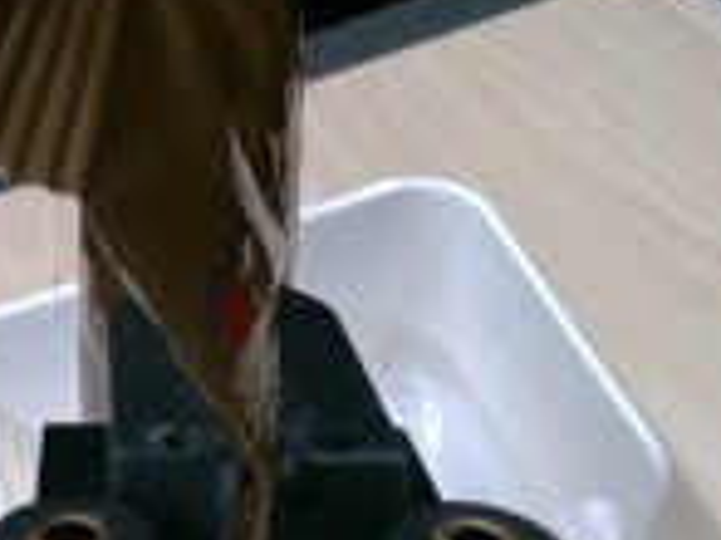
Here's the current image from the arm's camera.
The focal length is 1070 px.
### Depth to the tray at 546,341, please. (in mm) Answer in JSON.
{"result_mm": 327}

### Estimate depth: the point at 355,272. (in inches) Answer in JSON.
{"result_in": 15}

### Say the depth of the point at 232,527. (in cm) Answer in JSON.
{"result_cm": 8}

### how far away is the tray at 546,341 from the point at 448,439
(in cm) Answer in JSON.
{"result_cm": 8}

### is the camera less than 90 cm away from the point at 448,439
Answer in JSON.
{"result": true}

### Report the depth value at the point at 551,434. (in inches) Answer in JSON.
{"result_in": 14}

